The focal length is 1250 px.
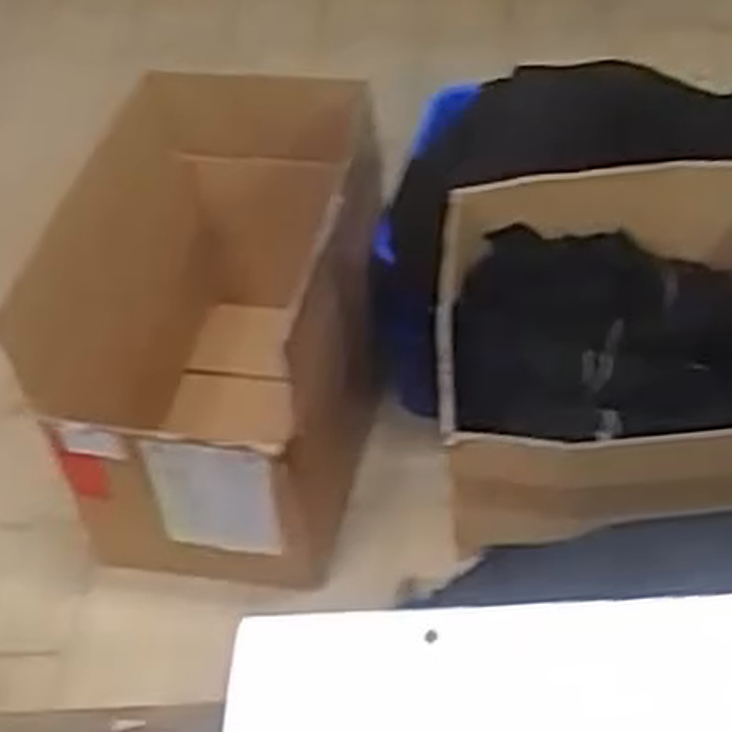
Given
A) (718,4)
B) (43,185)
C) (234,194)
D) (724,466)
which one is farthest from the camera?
(43,185)

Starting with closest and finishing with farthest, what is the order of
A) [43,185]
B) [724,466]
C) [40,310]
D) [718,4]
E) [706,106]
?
1. [724,466]
2. [706,106]
3. [40,310]
4. [718,4]
5. [43,185]

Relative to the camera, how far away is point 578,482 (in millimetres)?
1161

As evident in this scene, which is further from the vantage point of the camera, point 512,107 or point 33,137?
point 33,137

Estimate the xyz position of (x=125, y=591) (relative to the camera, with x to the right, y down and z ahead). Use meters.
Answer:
(-0.321, 0.301, 1.768)

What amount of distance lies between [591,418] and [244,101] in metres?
0.757

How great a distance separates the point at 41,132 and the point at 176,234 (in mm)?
906

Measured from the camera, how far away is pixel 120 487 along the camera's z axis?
175.9 centimetres

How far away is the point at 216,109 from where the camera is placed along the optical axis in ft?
5.776

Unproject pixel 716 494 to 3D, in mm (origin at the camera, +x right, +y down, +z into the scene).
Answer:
(324, 119, 1146)

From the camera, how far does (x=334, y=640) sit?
77.1cm

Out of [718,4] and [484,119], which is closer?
[484,119]

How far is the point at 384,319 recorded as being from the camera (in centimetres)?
171.7

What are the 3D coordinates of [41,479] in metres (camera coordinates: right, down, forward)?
(-0.458, 0.158, 1.861)

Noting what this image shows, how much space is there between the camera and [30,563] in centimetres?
180.5

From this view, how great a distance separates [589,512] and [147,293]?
3.320 feet

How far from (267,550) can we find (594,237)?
62.5cm

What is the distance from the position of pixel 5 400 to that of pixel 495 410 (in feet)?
3.395

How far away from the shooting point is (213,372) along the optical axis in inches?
77.99

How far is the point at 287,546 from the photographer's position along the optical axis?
1713mm

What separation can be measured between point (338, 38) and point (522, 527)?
1.658 m

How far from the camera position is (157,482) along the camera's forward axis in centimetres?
173.9
